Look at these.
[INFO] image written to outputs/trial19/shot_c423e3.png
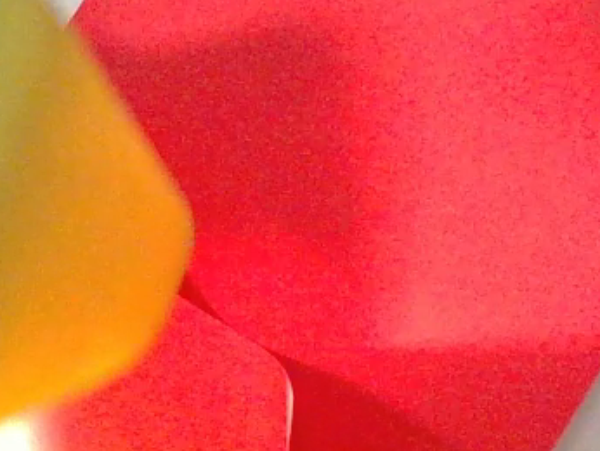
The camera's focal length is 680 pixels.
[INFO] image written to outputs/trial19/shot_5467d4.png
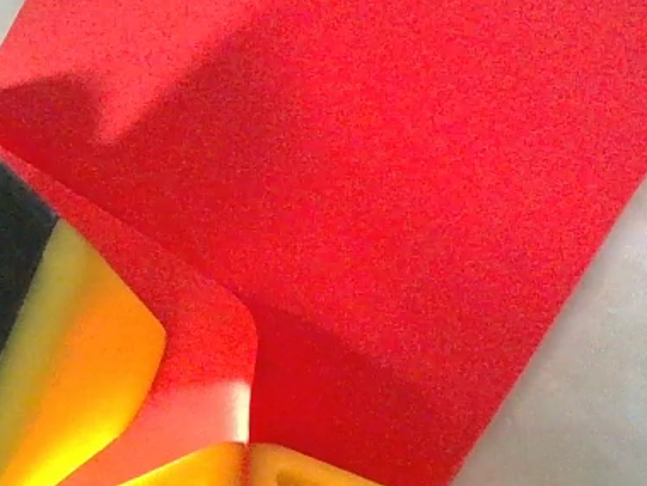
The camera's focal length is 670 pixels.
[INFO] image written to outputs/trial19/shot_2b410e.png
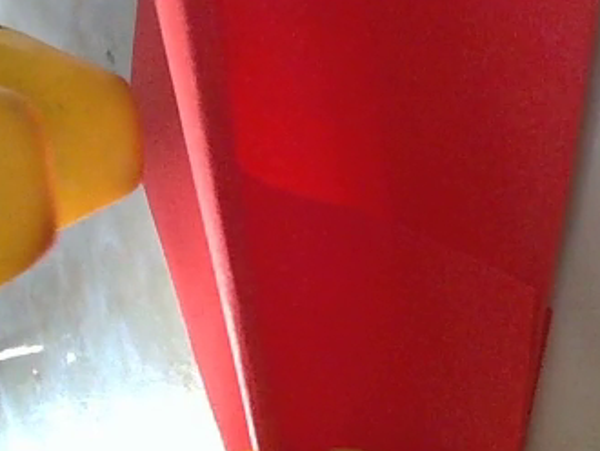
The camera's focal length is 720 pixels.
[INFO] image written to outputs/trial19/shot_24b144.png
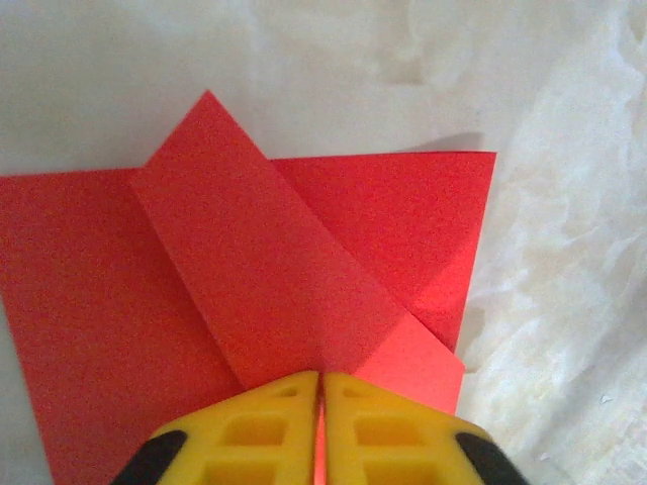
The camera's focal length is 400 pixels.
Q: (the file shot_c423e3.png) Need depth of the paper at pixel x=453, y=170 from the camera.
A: I'd say 9.5 centimeters.
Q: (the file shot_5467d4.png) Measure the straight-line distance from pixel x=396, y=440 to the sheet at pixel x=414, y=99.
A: About 4.7 centimeters apart.
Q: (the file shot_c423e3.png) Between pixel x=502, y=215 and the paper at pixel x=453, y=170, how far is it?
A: Close to 0.9 centimeters.
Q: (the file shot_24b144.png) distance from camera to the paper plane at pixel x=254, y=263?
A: 7.4 centimeters from the camera.
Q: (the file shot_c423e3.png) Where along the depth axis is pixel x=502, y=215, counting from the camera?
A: About 9.2 centimeters from the camera.
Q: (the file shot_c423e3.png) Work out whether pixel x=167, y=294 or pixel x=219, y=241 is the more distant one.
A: The farther one is pixel x=219, y=241.
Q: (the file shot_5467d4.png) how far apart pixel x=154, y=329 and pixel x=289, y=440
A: Around 2.5 centimeters.
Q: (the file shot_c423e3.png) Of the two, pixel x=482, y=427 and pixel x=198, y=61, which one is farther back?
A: Pixel x=198, y=61 is the more distant one.
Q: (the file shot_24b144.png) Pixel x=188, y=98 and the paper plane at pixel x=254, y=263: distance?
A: 3.0 centimeters
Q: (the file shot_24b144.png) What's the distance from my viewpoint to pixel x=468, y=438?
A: Estimated at 6.2 centimeters.
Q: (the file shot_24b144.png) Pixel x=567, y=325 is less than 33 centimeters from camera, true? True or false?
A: true
